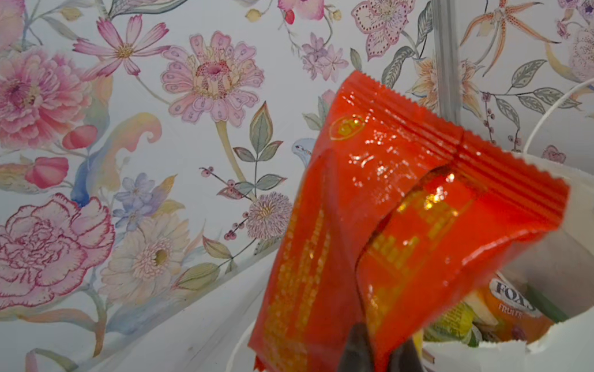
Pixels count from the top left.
**From where this photo was taken, how far away is the spot at (47, 196)? Answer in inches. No need to be exact.**
Approximately 23 inches.

**distance from camera to the spot at (578, 21)? Answer in inches. No need to be exact.**
It's roughly 21 inches from the lens.

**Could you check if the spot at (148, 304) is closer to the camera than 60 inches? Yes or no?**
yes

**How far into the scene is the spot at (317, 94), counting from the camera? Answer in inches. No need to be exact.**
Approximately 28 inches.

**Is the spot at (545, 25) more than 53 inches from where the picture was taken? Yes or no?**
no

**depth check: the spot at (53, 324) vs the spot at (554, 192), which is farther**
The spot at (53, 324), I'd say.

